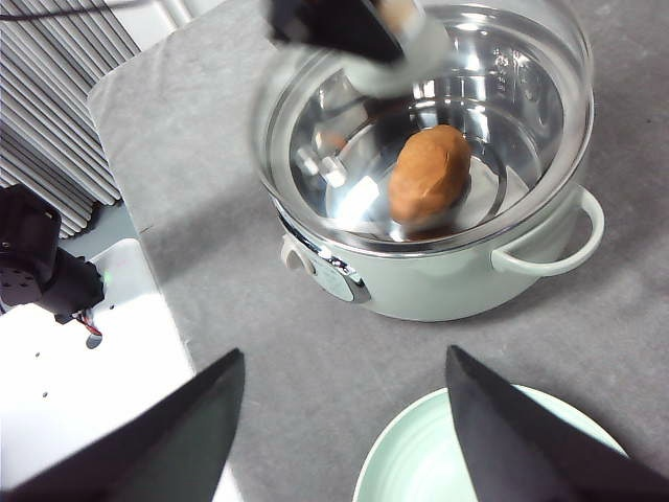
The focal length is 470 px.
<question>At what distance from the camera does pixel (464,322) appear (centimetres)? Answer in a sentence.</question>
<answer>Measured from the camera, pixel (464,322) is 40.7 centimetres away.</answer>
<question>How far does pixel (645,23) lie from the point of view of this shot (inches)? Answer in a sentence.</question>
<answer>Pixel (645,23) appears at a camera distance of 20.1 inches.</answer>
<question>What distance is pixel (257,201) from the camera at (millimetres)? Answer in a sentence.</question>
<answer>Pixel (257,201) sits 533 millimetres from the camera.</answer>
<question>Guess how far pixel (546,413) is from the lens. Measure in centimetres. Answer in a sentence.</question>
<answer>The range from the camera to pixel (546,413) is 9.0 centimetres.</answer>
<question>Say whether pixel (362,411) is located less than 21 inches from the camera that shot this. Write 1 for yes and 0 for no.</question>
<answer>1</answer>
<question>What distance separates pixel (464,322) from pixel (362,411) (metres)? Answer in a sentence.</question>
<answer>As the crow flies, pixel (464,322) to pixel (362,411) is 0.115 metres.</answer>
